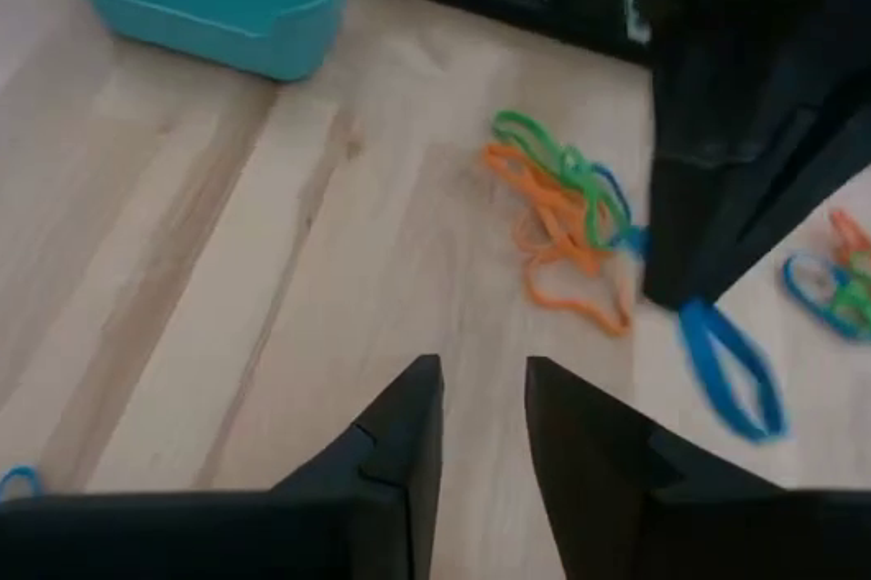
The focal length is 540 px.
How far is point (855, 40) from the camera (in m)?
0.101
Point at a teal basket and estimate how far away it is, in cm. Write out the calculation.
Location: (262, 30)
Edge pixels: (125, 34), (336, 34)
Span in pixels = 336 − 125 = 211 px
Physical span ≈ 12.2 cm
Depth = focal length × physical span / span in pixels = 540 × 12.2 / 211 = 31.2 cm
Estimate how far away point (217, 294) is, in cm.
26.2
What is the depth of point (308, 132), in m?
0.316
